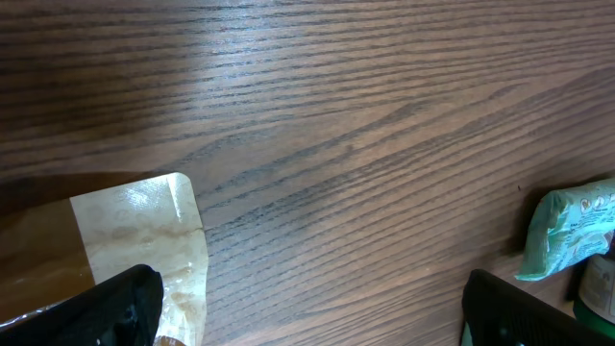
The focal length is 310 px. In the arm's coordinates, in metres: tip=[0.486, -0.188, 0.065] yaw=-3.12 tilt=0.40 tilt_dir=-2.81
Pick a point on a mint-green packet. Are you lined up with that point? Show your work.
Mint-green packet: at (573, 219)
Where the gripper would land: (254, 198)
Offset right in the picture ~ 0.227 m
Offset up in the picture ~ -0.040 m
Picture right, in the arm's axes = (cos(yaw), sin(yaw)) = (cos(-3.12), sin(-3.12)) = (-1.000, -0.022)
Picture up, in the arm's axes = (-sin(yaw), cos(yaw)) = (0.022, -1.000)
Move = offset right * picture right + offset up * picture up = 0.227 * (-1.000, -0.022) + (-0.040) * (0.022, -1.000) = (-0.228, 0.035) m
New position = tip + move = (0.486, -0.188) + (-0.228, 0.035) = (0.258, -0.153) m
Distance to move = sqrt((-0.228)**2 + 0.035**2) = 0.231 m
Lined up (within 0.02 m)? 0.231 >= 0.02, so no
